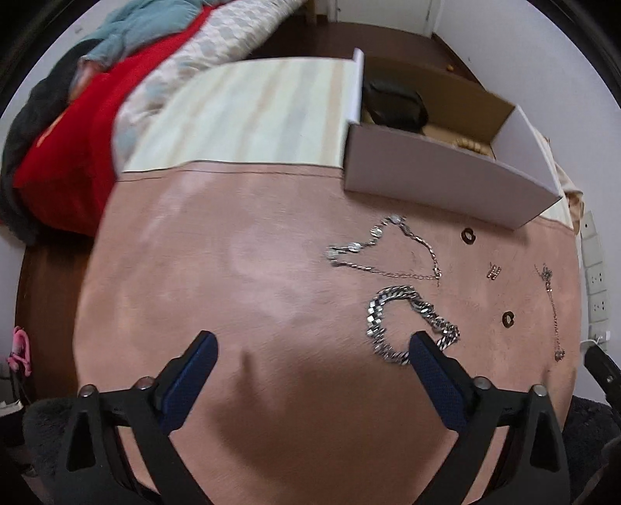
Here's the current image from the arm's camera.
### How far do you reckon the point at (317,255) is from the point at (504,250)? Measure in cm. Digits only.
16.5

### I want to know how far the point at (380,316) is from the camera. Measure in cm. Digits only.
14.8

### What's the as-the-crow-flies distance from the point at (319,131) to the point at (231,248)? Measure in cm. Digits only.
13.2

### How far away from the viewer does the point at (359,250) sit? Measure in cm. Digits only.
16.1

